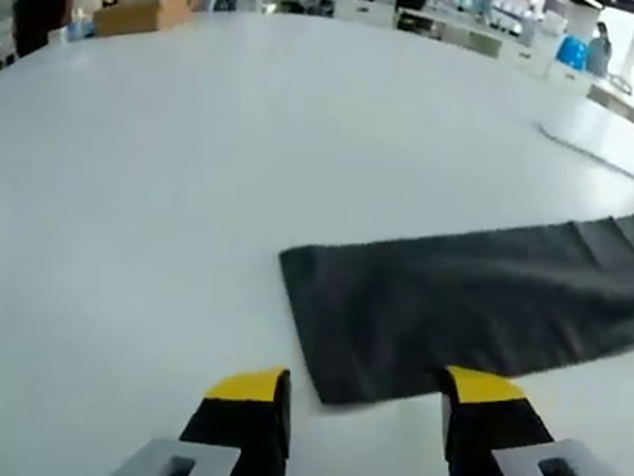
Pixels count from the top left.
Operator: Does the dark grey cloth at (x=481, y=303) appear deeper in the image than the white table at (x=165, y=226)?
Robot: No
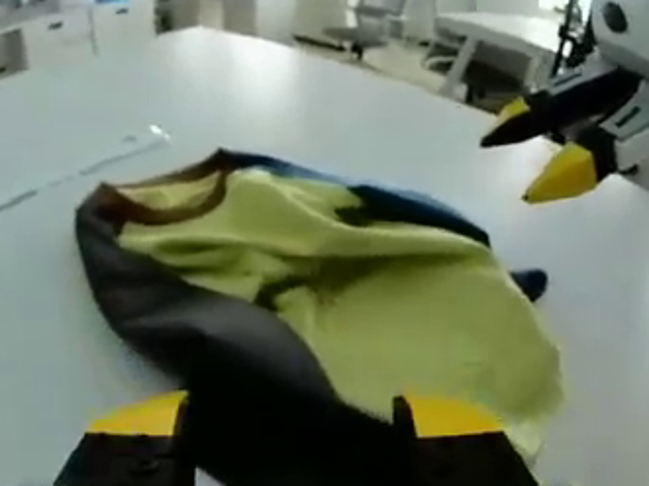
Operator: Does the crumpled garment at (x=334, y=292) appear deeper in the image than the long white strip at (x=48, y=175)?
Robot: No
